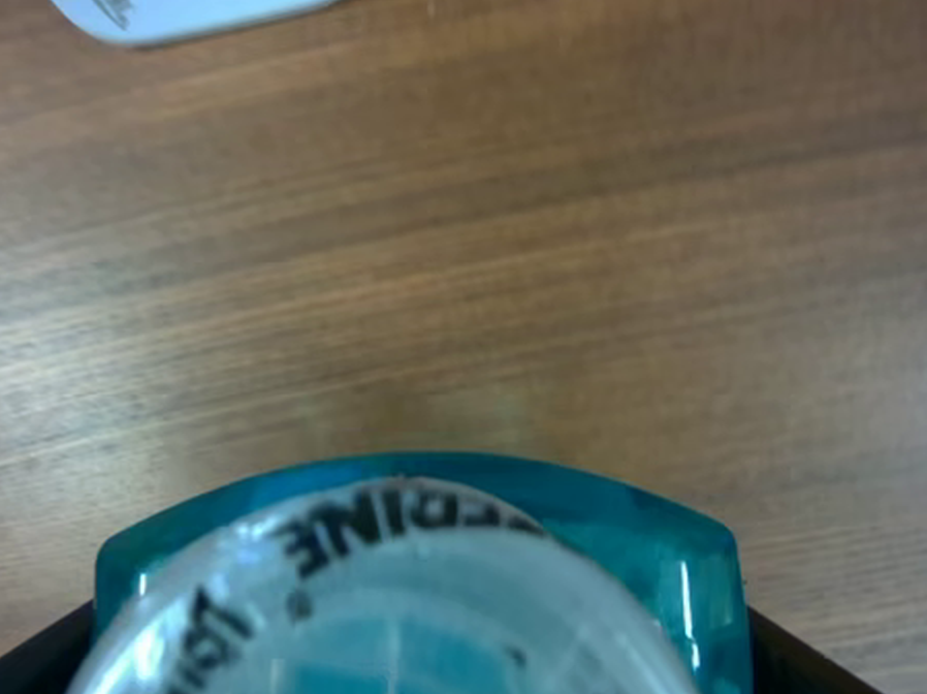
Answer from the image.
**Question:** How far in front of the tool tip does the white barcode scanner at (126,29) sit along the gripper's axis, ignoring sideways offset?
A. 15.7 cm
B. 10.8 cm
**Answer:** A. 15.7 cm

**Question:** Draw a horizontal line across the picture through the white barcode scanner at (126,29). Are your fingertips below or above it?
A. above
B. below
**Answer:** B. below

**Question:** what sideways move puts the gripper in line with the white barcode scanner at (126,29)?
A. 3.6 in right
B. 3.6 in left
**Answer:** B. 3.6 in left

